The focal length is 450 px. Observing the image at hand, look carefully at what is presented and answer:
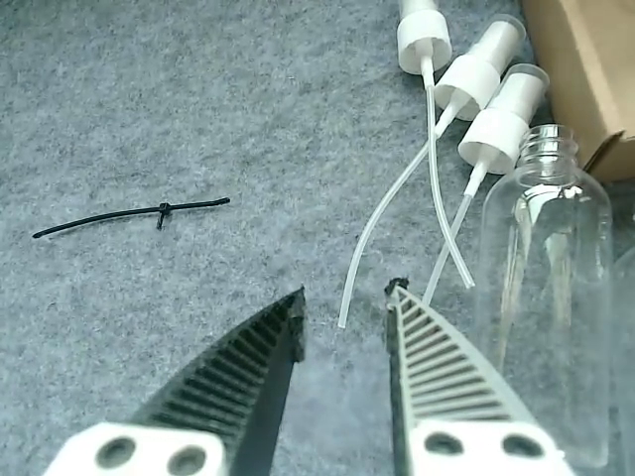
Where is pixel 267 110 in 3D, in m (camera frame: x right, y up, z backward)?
(-0.025, 0.064, -0.227)

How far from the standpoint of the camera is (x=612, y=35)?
0.630 feet

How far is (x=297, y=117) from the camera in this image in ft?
0.726

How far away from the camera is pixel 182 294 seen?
211mm

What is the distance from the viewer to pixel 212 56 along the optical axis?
0.245 metres

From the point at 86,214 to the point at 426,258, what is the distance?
0.576 feet

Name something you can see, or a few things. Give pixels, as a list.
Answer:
- black cable tie (164,209)

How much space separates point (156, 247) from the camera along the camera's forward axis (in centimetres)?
22.1

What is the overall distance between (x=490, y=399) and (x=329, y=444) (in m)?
0.108

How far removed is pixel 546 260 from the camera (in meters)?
0.176

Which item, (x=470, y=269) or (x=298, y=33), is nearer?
(x=470, y=269)

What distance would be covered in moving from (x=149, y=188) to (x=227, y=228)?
0.052m

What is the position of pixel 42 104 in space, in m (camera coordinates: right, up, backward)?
(-0.164, 0.079, -0.268)

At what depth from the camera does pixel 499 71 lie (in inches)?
7.35

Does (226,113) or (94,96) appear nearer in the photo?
(226,113)

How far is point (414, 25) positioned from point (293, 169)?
0.082 metres

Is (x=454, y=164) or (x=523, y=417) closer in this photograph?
(x=523, y=417)

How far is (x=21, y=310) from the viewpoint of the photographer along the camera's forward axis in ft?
0.758
